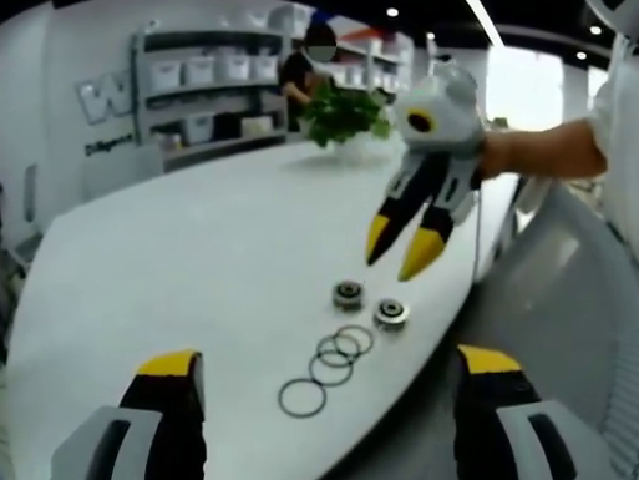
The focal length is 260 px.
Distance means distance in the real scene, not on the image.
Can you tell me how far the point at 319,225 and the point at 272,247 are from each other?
11.8 cm

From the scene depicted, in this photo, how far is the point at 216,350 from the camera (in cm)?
26.4

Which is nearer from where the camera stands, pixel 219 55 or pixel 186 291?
pixel 186 291

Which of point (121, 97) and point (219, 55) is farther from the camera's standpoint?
point (219, 55)

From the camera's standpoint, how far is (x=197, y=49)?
196.5cm

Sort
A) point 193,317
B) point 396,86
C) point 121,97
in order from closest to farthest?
point 193,317, point 121,97, point 396,86

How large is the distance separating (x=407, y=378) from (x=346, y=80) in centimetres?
356.8

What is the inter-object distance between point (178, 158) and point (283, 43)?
61.60 inches

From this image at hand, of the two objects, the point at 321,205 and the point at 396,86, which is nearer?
the point at 321,205

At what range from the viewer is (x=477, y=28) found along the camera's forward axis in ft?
9.396

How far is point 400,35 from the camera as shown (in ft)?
11.302

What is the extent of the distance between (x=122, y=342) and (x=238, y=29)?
2.533 meters

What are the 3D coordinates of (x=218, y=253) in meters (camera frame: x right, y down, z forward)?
(-0.178, 0.025, 0.445)

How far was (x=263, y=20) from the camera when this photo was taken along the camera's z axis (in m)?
1.879

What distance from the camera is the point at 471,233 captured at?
0.483 m

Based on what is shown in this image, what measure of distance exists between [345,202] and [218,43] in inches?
100.33

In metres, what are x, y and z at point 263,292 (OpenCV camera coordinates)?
(-0.077, 0.072, 0.356)

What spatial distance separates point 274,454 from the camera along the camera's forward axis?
0.166 m

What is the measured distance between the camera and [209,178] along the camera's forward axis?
89.6 cm

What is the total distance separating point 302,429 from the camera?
18.9 cm

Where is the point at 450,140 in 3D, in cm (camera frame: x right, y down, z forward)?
(11.4, -8.6, 19.9)

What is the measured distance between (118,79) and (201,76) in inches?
35.41

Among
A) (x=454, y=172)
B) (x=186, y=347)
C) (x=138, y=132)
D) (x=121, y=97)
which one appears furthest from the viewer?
(x=138, y=132)
